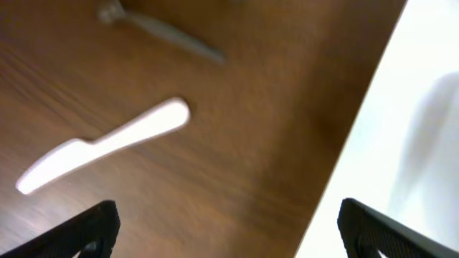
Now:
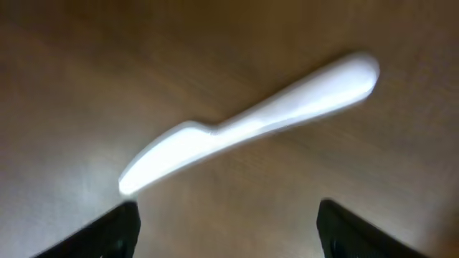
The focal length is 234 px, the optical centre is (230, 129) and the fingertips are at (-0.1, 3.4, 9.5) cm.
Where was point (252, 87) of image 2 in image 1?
[119, 115]
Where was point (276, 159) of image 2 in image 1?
[134, 163]
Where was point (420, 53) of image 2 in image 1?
[213, 99]
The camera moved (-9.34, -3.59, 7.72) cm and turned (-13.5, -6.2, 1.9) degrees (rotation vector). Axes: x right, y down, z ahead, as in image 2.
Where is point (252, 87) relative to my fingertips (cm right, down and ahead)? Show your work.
Same point in image 1: (119, 115)
Lens distortion: small
Corrected for the turn = (119, 115) rotated by (13.5, 6.2, -1.9) degrees = (144, 63)
Disparity in x = 144 - 252 = -108 px
Pixels from centre = 144 - 230 = -86 px
Depth = (focal length · move right - pixels from centre · move ahead) / disparity = (234 · (-9.34) - (-86) · 7.72) / (-108) = (-2185.56 - (-663.92)) / (-108) = -1521.64 / (-108) = 14.1 cm
Right of the camera = (x - centre x) · depth / focal length = (252 - 230) · 14.1 / 234 = 1.3 cm
Down from the camera = (y - centre y) · depth / focal length = (87 - 129) · 14.1 / 234 = -2.5 cm
From the fingertips = (right, down, depth) - fingertips = (1.3, -2.5, 14.1) - (-0.1, 3.4, 9.5) = (1.4, -5.9, 4.6) cm
Between the fingers? no
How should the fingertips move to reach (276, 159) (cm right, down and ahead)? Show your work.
Same point in image 1: (134, 163)
Lens distortion: small
Corrected for the turn = (134, 163) rotated by (13.5, 6.2, -1.9) degrees = (163, 110)
Disparity in x = 163 - 276 = -113 px
Pixels from centre = 163 - 230 = -67 px
Depth = (focal length · move right - pixels from centre · move ahead) / disparity = (234 · (-9.34) - (-67) · 7.72) / (-113) = (-2185.56 - (-517.24)) / (-113) = -1668.32 / (-113) = 14.8 cm
Right of the camera = (x - centre x) · depth / focal length = (276 - 230) · 14.8 / 234 = 2.9 cm
Down from the camera = (y - centre y) · depth / focal length = (159 - 129) · 14.8 / 234 = 1.9 cm
From the fingertips = (right, down, depth) - fingertips = (2.9, 1.9, 14.8) - (-0.1, 3.4, 9.5) = (3.0, -1.5, 5.3) cm
Between the fingers? no
